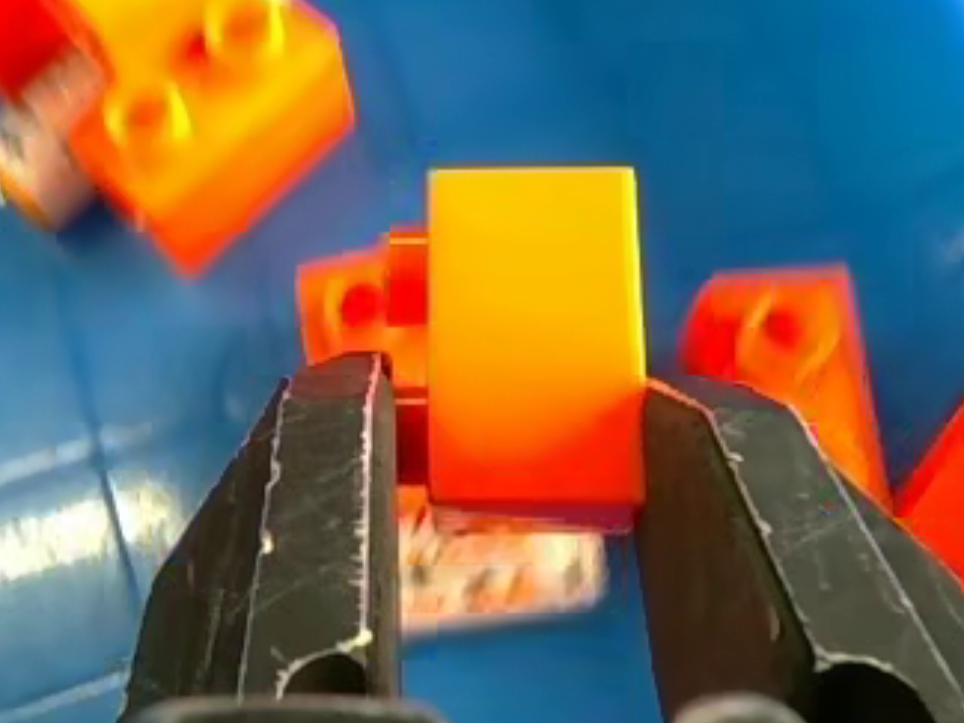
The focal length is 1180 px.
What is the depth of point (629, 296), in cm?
10.2
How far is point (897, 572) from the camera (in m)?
0.07
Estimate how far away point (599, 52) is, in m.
0.16
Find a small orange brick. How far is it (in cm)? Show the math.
Pixel: (534, 340)
Edge pixels: (537, 168), (537, 519)
Size in the image = 519 - 168 = 351 px
True size ~ 3.1 cm
Distance from the camera = focal length * true size / size in the image = 1180 * 3.1 / 351 = 10.4 cm
